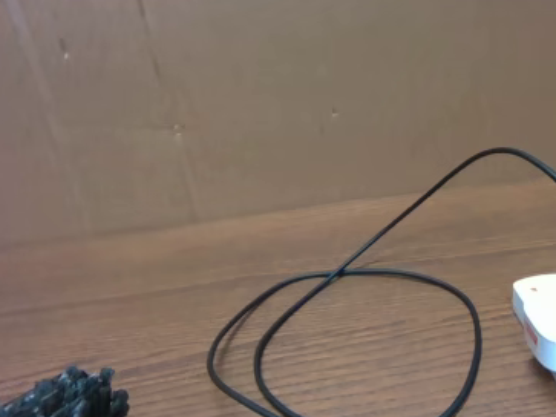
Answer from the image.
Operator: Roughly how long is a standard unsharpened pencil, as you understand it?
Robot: About 19 centimetres
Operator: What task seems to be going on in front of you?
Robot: It may be handling or arranging a cable, but the photo doesn't make the task clear.
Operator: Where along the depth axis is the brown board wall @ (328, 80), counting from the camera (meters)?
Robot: approx. 0.581 m
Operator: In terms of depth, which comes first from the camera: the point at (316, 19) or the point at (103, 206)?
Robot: the point at (316, 19)
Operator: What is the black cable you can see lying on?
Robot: A wooden surface
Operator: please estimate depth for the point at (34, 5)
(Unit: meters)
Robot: approx. 0.582 m
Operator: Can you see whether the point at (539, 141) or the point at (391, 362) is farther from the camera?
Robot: the point at (539, 141)
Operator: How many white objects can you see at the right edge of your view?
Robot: There is one white object, partly cut off at the right edge.
